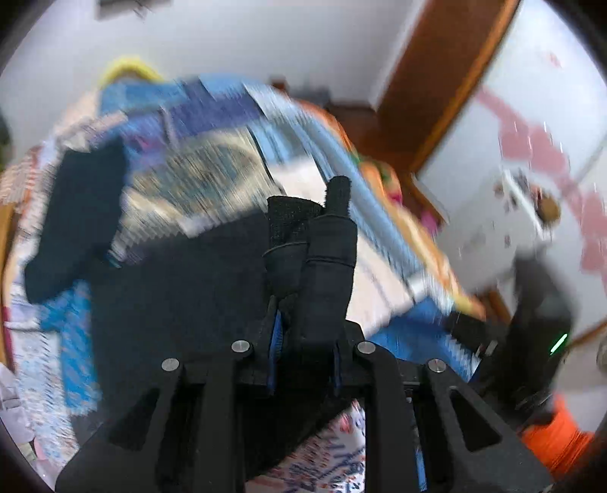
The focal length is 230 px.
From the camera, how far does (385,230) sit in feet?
1.259

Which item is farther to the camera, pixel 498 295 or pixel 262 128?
pixel 498 295

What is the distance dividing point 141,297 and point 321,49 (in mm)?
1851

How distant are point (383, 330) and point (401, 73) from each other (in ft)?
7.505

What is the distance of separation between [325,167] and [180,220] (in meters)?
0.269

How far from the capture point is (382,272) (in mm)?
299

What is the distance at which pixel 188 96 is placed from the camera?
0.462 meters

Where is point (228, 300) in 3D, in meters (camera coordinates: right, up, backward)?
(-0.064, -0.048, -0.189)

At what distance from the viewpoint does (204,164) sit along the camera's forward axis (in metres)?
0.324

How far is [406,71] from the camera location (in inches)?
59.86

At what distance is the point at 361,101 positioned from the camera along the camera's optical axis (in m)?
1.945

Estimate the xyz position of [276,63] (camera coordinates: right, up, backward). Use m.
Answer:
(-0.186, 1.232, -1.233)

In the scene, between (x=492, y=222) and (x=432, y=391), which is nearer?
(x=432, y=391)

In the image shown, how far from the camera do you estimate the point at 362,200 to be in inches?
15.93

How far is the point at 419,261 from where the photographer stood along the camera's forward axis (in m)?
0.368

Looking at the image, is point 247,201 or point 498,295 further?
point 498,295

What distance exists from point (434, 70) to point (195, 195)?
2116 millimetres

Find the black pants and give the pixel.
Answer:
(163,280)
